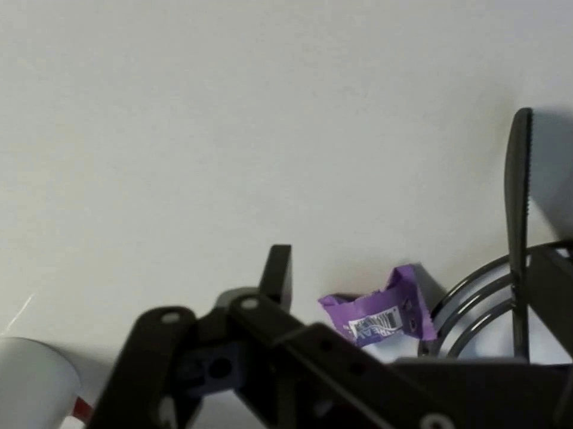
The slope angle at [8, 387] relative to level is 89°.
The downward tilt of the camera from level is 60°.
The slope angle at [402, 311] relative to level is 40°.
